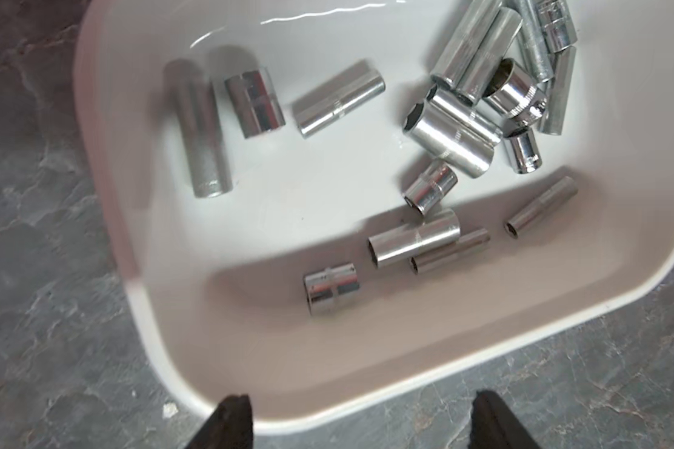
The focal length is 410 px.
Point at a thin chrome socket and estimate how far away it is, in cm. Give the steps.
Position in the image: (564, 188)
Opposite edges: (508, 233), (574, 181)
Span in the image = √((574 - 508)² + (233 - 181)²) = 84 px
True span ≈ 4.9 cm
Distance = focal length × true span / span in the image = 410 × 4.9 / 84 = 23.9 cm
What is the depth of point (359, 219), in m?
0.212
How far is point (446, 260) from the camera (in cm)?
22.0
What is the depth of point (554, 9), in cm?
21.7
